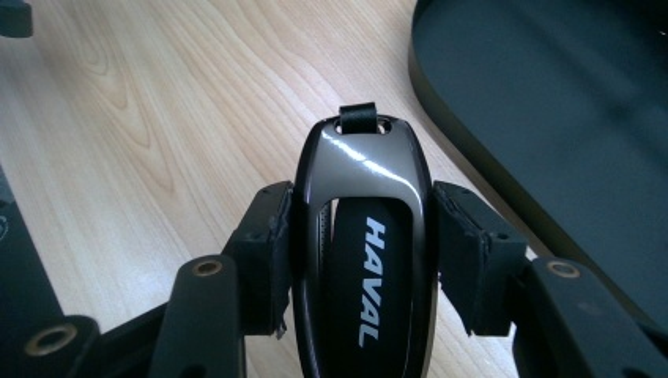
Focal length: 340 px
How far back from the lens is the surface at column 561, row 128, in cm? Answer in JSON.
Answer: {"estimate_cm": 21.2}
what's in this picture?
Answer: a black gripper is holding a shiny dark haval key fob above a light wood surface, with a dark tray off to the right.
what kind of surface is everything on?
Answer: light wood-grain tabletop
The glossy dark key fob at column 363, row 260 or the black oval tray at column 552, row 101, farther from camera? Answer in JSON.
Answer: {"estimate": "black oval tray"}
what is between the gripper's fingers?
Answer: a haval key fob
